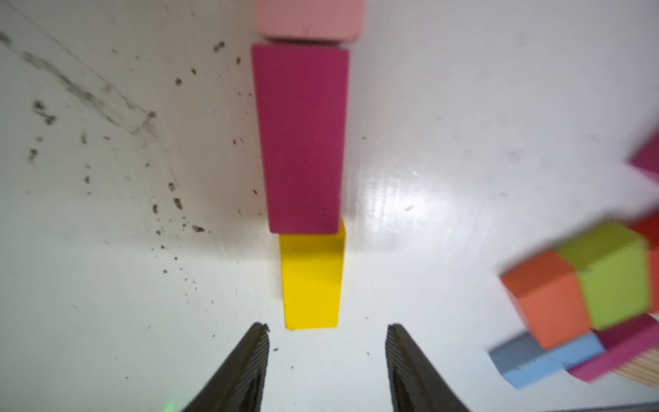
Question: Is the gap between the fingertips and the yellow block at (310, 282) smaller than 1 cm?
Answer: No.

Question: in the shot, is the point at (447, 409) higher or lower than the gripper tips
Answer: Lower.

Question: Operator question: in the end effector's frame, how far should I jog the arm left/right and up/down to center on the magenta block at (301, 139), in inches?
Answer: Left 0.3 in / up 2.8 in.

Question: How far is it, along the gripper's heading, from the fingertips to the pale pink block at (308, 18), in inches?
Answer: About 0.5 in.

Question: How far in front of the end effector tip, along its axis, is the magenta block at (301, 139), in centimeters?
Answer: About 1.5 cm.

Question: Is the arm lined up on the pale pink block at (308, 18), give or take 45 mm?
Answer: No.

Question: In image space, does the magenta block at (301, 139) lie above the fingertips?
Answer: Yes.

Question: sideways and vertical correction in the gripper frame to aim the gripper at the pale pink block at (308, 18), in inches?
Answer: Left 0.2 in / up 4.0 in.

